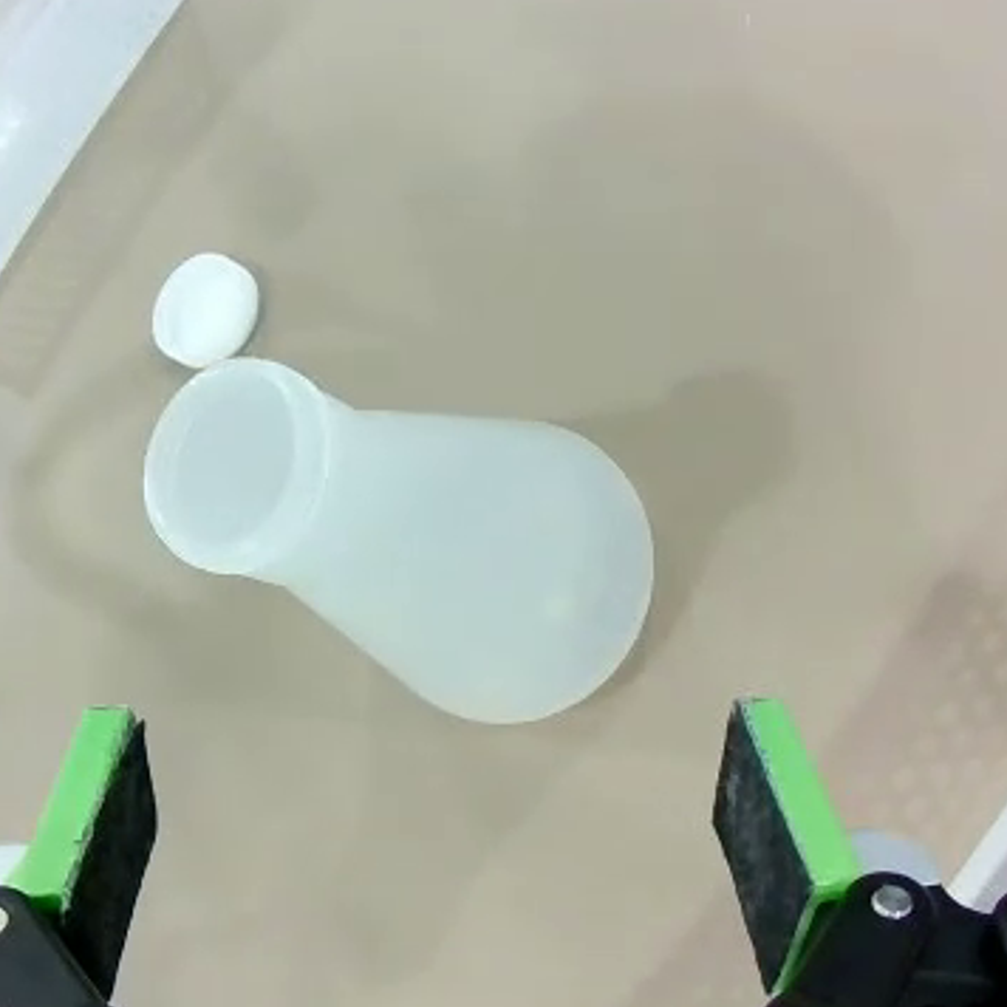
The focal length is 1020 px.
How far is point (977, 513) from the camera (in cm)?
28.7
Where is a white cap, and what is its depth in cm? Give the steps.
Location: (207, 306)
Edge pixels: (180, 363), (230, 262)
Size in the image = sqrt((230 - 180)**2 + (363 - 262)**2) = 113 px
Physical size ~ 5.2 cm
Depth = focal length * physical size / size in the image = 1020 * 5.2 / 113 = 46.9 cm
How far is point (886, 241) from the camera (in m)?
0.323
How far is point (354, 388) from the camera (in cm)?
41.6
